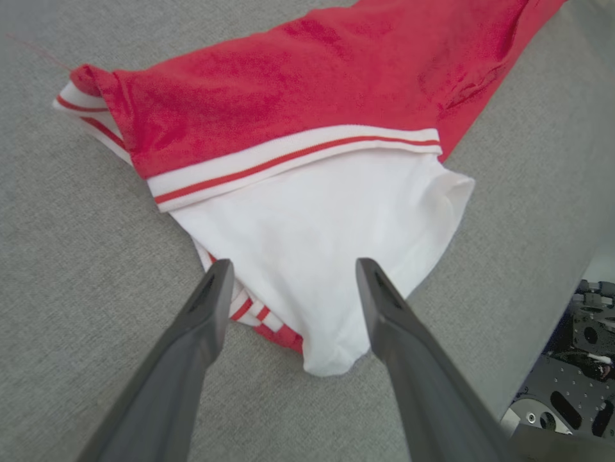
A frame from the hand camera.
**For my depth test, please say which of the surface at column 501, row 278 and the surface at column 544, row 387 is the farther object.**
the surface at column 544, row 387

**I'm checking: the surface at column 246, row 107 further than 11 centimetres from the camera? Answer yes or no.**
yes

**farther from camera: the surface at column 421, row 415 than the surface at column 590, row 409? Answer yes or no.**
no

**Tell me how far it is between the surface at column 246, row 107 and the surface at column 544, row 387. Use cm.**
52.3 centimetres

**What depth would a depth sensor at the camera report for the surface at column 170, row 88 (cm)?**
14.1 centimetres

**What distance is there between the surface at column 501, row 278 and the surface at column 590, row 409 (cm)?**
42.4 centimetres

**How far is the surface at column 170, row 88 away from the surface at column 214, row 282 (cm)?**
9.9 centimetres

